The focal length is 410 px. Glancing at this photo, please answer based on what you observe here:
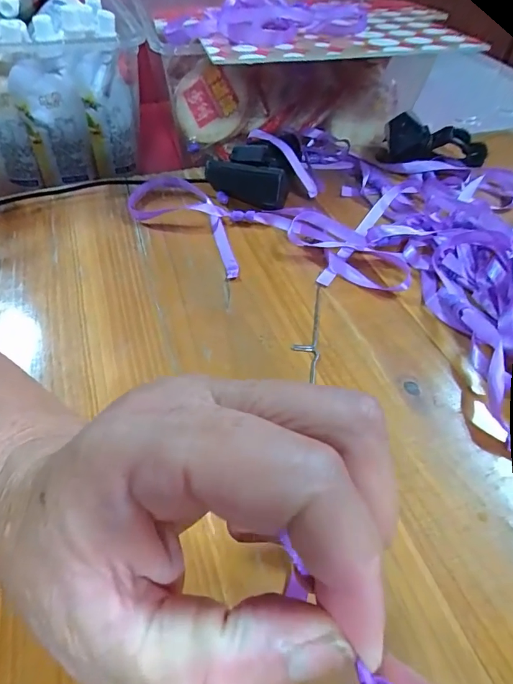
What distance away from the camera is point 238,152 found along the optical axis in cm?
34.4

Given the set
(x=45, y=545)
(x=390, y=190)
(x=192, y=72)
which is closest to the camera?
(x=45, y=545)

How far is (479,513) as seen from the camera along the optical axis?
0.639 feet

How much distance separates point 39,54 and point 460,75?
0.524 metres

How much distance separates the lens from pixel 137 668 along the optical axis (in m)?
0.083

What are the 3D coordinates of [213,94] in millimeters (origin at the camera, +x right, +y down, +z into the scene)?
(-44, -255, 423)

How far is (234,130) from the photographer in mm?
430

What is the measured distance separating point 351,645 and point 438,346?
213 mm

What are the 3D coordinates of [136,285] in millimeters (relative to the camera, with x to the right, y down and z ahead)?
(-86, -40, 296)

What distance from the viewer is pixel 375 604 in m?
0.082

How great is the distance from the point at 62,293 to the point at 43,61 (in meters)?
0.241

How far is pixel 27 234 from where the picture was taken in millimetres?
332

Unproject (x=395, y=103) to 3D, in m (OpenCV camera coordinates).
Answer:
(0.156, -0.268, 0.462)

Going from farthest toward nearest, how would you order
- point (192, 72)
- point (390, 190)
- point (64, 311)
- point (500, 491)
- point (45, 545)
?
point (192, 72)
point (390, 190)
point (64, 311)
point (500, 491)
point (45, 545)

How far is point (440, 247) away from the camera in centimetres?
30.8

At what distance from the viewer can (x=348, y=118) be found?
1.516 ft

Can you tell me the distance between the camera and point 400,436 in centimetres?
21.9

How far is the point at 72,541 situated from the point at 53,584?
13 mm

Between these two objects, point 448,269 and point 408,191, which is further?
point 408,191

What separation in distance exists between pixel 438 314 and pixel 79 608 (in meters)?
0.260

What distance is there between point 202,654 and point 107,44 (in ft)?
1.502

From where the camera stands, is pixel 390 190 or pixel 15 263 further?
pixel 390 190

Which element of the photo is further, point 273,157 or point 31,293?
point 273,157
